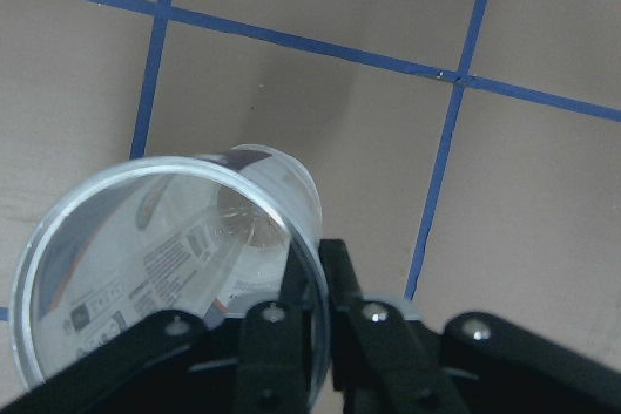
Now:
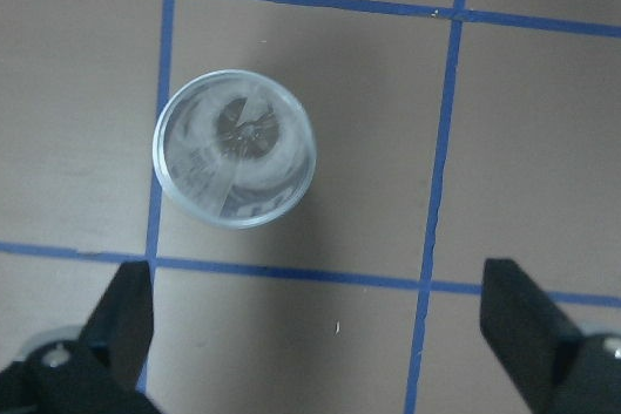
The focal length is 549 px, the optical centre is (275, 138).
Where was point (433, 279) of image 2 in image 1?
hidden
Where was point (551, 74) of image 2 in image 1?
[542, 149]
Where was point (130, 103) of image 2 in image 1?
[102, 139]
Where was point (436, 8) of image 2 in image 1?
[441, 70]
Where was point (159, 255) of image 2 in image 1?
hidden
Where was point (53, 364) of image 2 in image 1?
on the gripper
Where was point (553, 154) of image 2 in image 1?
[535, 228]
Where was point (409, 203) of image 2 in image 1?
[392, 269]
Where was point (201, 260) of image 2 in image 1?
hidden
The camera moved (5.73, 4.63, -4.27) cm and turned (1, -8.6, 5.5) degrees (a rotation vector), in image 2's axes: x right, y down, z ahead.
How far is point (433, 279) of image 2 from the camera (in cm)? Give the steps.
Same point in image 1: hidden, so can't triangulate
Estimated depth ≈ 47.6 cm
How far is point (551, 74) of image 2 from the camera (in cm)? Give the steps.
Same point in image 1: (542, 149)
Lens distortion: small
With the camera's turn undone = (542, 149) rotated by (-1, 8.6, -5.5) degrees = (653, 128)
Shift in x = 653 − 551 = 102 px
Pixels from centre = 653 − 275 = 378 px
Depth = (focal length × move right − pixels from centre × move ahead) ÷ shift = (549 × 5.73 − 378 × (-4.27)) ÷ 102 = (3145.77 − (-1614.06)) ÷ 102 = 4759.83 ÷ 102 = 46.7 cm
